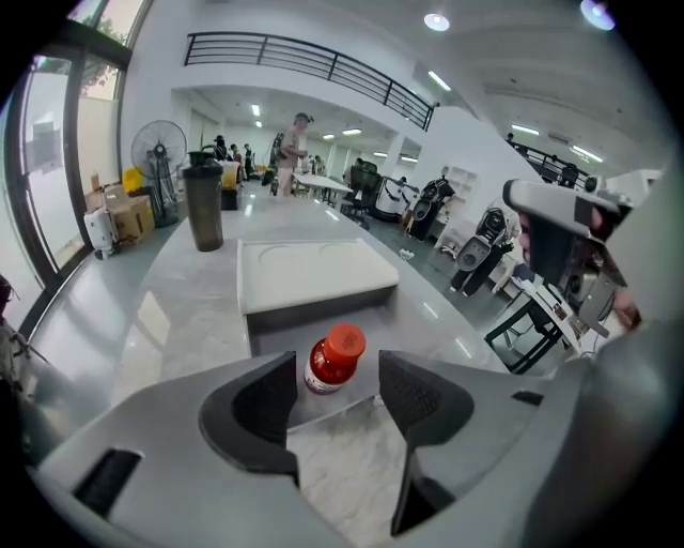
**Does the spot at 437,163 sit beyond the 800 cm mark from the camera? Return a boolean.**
false

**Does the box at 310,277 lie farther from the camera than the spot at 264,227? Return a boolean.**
false

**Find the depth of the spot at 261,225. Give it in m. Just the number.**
0.487

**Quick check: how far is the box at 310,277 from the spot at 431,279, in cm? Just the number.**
235.6

